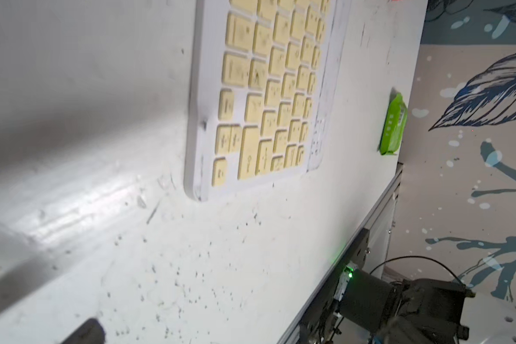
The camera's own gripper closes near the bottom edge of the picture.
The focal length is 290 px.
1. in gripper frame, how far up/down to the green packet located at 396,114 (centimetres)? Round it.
3 cm down
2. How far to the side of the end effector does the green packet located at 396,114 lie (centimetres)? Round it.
21 cm to the right
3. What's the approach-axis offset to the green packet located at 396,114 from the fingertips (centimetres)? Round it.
32 cm
